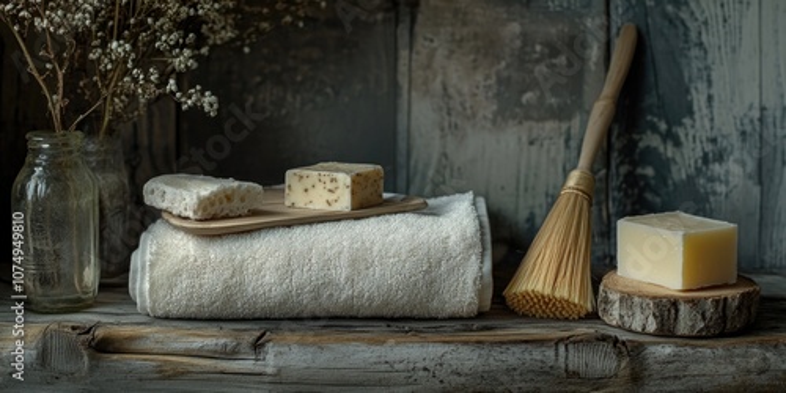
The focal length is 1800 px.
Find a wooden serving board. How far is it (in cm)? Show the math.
Pixel: (288, 214)
Edge pixels: (172, 224), (426, 205)
Size in the image = √((426 − 172)² + (224 − 205)²) = 255 px
Real size ≈ 22.5 cm
Depth = focal length × real size / size in the image = 1800 × 22.5 / 255 = 158.8 cm
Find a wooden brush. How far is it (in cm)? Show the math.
Pixel: (569, 219)
Edge pixels: (541, 316), (629, 24)
Size in the image = √((629 − 541)² + (316 − 24)²) = 305 px
Real size ≈ 27.2 cm
Depth = focal length × real size / size in the image = 1800 × 27.2 / 305 = 160.5 cm
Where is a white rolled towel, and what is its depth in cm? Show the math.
Pixel: (324, 269)
Edge pixels: (129, 279), (488, 257)
Size in the image = √((488 − 129)² + (279 − 257)²) = 360 px
Real size ≈ 31.1 cm
Depth = focal length × real size / size in the image = 1800 × 31.1 / 360 = 155.5 cm
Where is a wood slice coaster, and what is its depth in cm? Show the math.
Pixel: (676, 307)
Edge pixels: (598, 304), (755, 310)
Size in the image = √((755 − 598)² + (310 − 304)²) = 157 px
Real size ≈ 13.2 cm
Depth = focal length × real size / size in the image = 1800 × 13.2 / 157 = 151.3 cm
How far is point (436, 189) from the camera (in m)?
1.807
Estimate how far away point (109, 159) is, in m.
1.681
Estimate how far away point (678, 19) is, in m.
1.753
